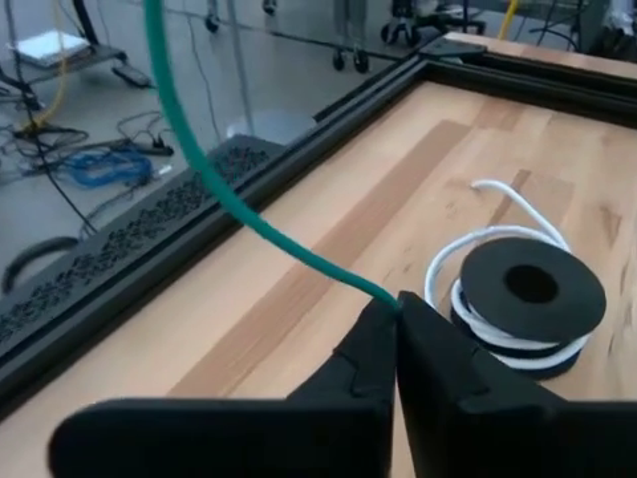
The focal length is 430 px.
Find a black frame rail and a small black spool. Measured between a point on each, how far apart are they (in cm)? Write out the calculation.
Black frame rail: pixel (24, 339), depth ≈ 20.0 cm
Small black spool: pixel (531, 290), depth ≈ 21.4 cm
Gap in the image plane ≈ 24.5 cm
Depth gap = 21.4 − 20.0 = 1.4 cm
Straight-line distance = √(gap in the image plane² + depth gap²) = √(24.5² + 1.4²) = 24.5 cm
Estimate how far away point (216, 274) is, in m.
0.257
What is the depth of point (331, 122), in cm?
36.0
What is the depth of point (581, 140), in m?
0.378
